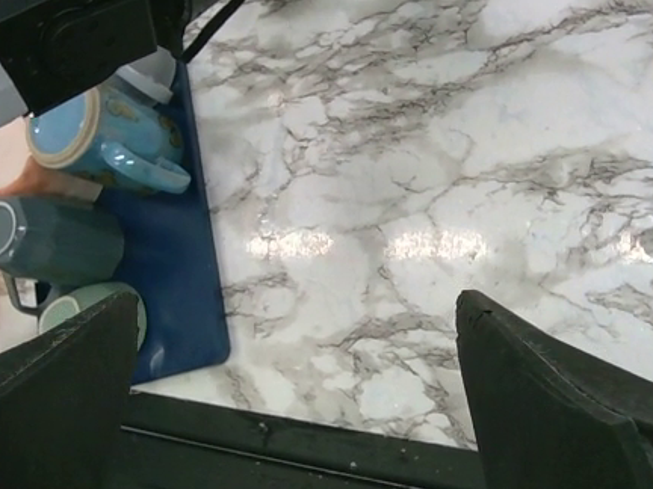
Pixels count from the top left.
- From the camera, how far is the blue mat @ [189, 286]?
A. 113.5 centimetres B. 164.6 centimetres C. 53.9 centimetres D. 78.3 centimetres
- C.
- How far does the point at [286, 488] lie from the point of view of this shot?
A. 25.0 centimetres B. 6.8 centimetres C. 48.1 centimetres D. 13.0 centimetres
- C.
- Given the point at [225, 409] and the point at [537, 41], return the one farther from the camera.
A. the point at [225, 409] B. the point at [537, 41]
- A.
- Find out if the point at [634, 445] is farther than 13 centimetres from the camera
A. Yes B. No
- B.
- For the point at [605, 290] and the point at [333, 372], whose distance to the camera is larger?
A. the point at [605, 290] B. the point at [333, 372]
- B.
